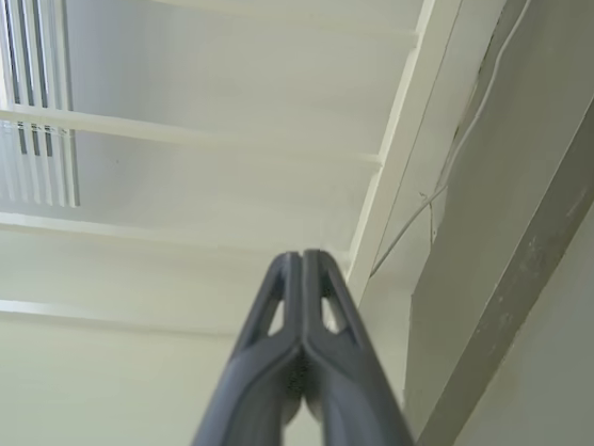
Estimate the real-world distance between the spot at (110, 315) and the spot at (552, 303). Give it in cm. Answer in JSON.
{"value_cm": 71.5}
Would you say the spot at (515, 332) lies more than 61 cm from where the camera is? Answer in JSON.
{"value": true}
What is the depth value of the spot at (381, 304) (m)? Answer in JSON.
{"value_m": 1.048}
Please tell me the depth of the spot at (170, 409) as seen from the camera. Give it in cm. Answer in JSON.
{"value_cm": 94.1}
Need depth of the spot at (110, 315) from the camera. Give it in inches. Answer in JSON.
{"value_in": 36.4}
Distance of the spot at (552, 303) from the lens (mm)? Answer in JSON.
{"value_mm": 722}
